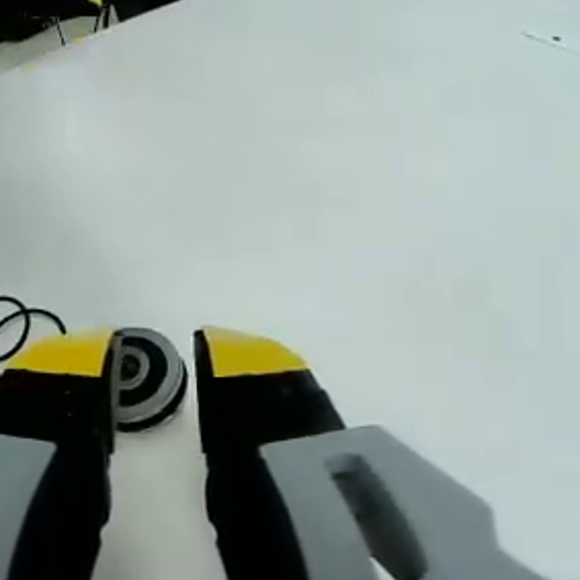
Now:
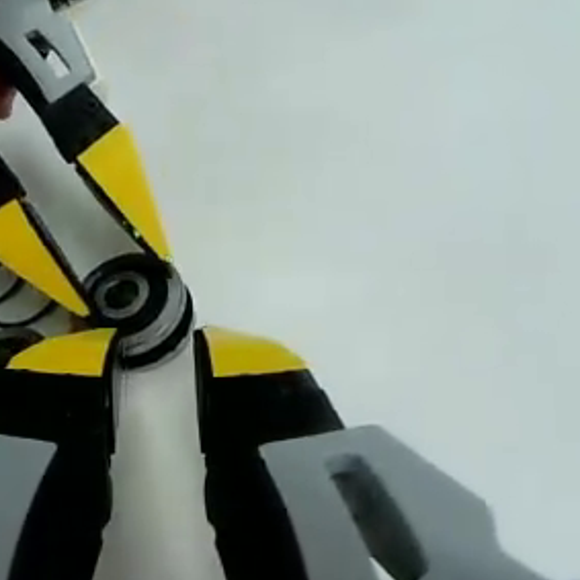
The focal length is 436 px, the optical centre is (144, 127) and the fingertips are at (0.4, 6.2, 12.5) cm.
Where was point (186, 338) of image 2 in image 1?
[184, 396]
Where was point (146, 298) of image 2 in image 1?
[147, 371]
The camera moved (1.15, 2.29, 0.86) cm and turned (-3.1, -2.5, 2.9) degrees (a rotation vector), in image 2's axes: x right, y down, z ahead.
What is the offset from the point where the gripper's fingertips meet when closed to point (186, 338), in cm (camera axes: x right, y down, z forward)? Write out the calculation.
Same point in image 1: (184, 396)
Lens distortion: too large to triangulate
Estimated depth ~ 13.7 cm
Right of the camera ~ 1.4 cm
Down from the camera ~ 7.3 cm
Offset = (right, down, depth) - fingertips = (1.4, 7.3, 13.7) - (0.4, 6.2, 12.5) = (1.0, 1.1, 1.2) cm
Would the fingertips close on that exact spot? maybe
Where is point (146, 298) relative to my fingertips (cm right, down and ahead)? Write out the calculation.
Same point in image 1: (147, 371)
Lens distortion: too large to triangulate
Estimated depth ~ 13.6 cm
Right of the camera ~ 0.1 cm
Down from the camera ~ 5.6 cm
Offset = (right, down, depth) - fingertips = (0.1, 5.6, 13.6) - (0.4, 6.2, 12.5) = (-0.3, -0.6, 1.1) cm
Would the fingertips close on that exact spot? maybe
